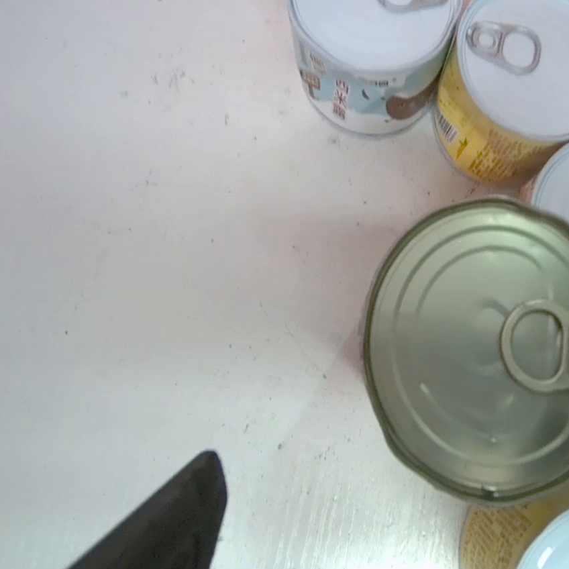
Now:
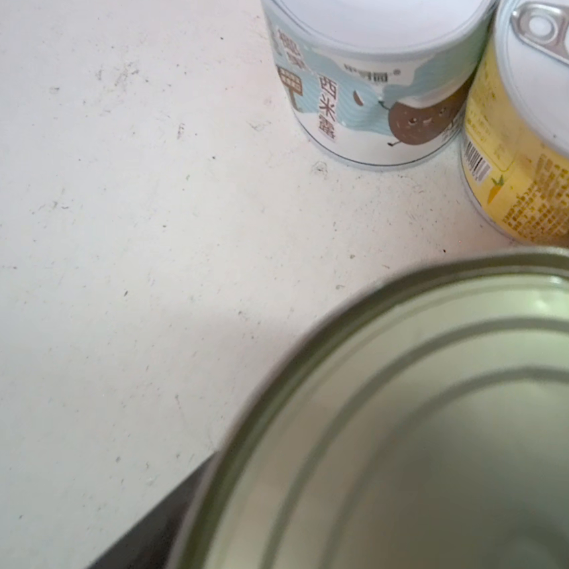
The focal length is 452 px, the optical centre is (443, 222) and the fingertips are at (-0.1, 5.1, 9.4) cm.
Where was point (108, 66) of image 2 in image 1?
[160, 71]
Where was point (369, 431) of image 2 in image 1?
[424, 276]
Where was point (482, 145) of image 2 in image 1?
[451, 117]
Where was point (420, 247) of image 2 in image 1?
[412, 191]
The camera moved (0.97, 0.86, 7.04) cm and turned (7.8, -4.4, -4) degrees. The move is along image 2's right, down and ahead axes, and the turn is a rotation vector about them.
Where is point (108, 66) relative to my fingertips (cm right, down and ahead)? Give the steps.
In image 1: (160, 71)
Lens distortion: small
With the camera's turn undone = (160, 71) rotated by (-7.8, 4.4, 4) degrees = (223, 125)
Shift in x = 223 - 108 = 115 px
Pixels from centre = 223 - 443 = -220 px
Depth = (focal length * move right - pixels from centre * move ahead) / shift = (452 * 0.97 - (-220) * 7.04) / 115 = (438.44 - (-1548.8)) / 115 = 1987.24 / 115 = 17.3 cm
Right of the camera ≈ -12.9 cm
Down from the camera ≈ -5.6 cm
From the fingertips = (right, down, depth) - fingertips = (-12.9, -5.6, 17.3) - (-0.1, 5.1, 9.4) = (-12.8, -10.7, 7.9) cm
Would the fingertips close on that exact spot? no
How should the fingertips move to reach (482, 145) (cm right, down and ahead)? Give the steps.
In image 1: (451, 117)
Lens distortion: small, but non-square pixels can throw off triangulation
Estimated depth ≈ 15.2 cm
Right of the camera ≈ 1.3 cm
Down from the camera ≈ -2.4 cm
From the fingertips = (right, down, depth) - fingertips = (1.3, -2.4, 15.2) - (-0.1, 5.1, 9.4) = (1.4, -7.5, 5.8) cm
Would the fingertips close on that exact spot? no
